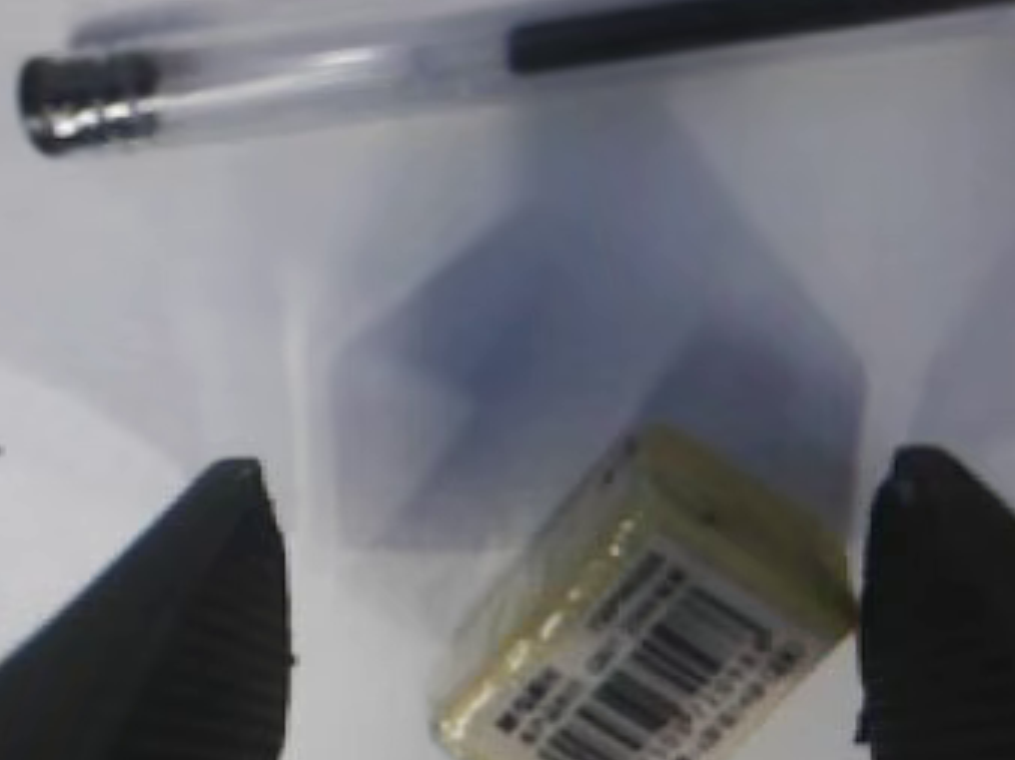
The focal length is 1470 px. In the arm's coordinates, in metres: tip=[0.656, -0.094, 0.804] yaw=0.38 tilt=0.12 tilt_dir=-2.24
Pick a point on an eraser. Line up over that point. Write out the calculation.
Eraser: at (641, 638)
Going straight down, the gripper lands at: (562, 492)
Error right in the image ≈ 0.007 m
Error up in the image ≈ -0.008 m
Image right, in the arm's axes = (cos(yaw), sin(yaw)) = (cos(0.38), sin(0.38)) = (0.929, 0.371)
Image up, in the arm's axes = (-sin(yaw), cos(yaw)) = (-0.371, 0.929)
Move = error right * image right + error up * image up = 0.007 * (0.929, 0.371) + (-0.008) * (-0.371, 0.929) = (0.009, -0.005) m
New position = tip + move = (0.656, -0.094) + (0.009, -0.005) = (0.665, -0.099) m
Distance to move = sqrt(0.009^2 + (-0.005)^2) = 0.010 m
Lined up already (within 0.02 m)? 0.010 < 0.02, so yes
